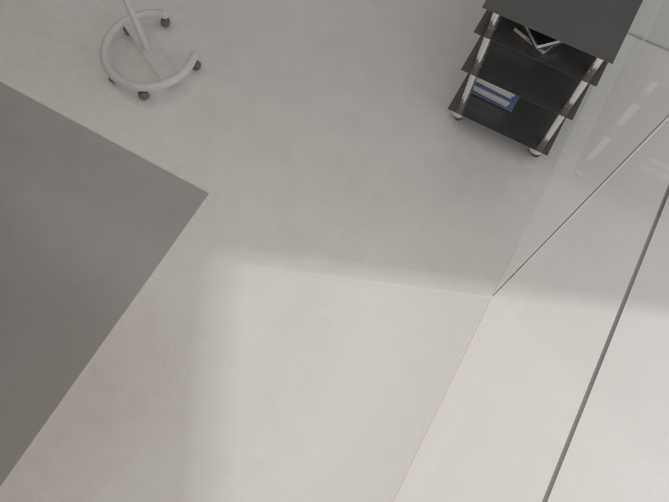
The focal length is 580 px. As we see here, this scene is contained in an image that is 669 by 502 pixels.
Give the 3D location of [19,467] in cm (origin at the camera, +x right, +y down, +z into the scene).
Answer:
(-138, 95, 254)

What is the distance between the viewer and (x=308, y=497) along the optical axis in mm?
2513

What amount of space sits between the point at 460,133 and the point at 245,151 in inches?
46.2

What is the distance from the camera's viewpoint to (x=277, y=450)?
258 cm

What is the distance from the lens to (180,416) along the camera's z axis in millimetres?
2623

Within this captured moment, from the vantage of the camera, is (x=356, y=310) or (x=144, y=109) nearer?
(x=356, y=310)

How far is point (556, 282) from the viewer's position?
5.32 ft

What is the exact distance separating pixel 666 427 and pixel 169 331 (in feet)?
7.88

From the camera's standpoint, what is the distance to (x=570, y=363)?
1.13 metres

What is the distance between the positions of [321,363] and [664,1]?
2.12 meters

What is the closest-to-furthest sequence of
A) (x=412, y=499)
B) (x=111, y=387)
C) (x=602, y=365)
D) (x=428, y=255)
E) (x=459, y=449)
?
1. (x=602, y=365)
2. (x=459, y=449)
3. (x=412, y=499)
4. (x=111, y=387)
5. (x=428, y=255)

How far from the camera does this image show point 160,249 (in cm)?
290

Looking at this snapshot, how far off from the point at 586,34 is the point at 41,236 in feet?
8.79

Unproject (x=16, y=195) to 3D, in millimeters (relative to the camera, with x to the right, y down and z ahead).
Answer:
(-1644, -285, 2990)

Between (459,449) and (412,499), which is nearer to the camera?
(459,449)

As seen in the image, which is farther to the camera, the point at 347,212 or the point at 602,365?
the point at 347,212

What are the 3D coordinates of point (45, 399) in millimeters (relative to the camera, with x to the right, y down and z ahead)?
(-1316, 676, 2636)

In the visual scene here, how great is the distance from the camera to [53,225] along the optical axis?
294cm

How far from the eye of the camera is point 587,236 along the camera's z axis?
5.04 ft

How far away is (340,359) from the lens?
107 inches

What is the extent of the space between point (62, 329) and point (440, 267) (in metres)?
1.85

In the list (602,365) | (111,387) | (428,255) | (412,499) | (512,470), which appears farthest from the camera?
(428,255)

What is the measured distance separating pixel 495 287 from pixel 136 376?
1764mm
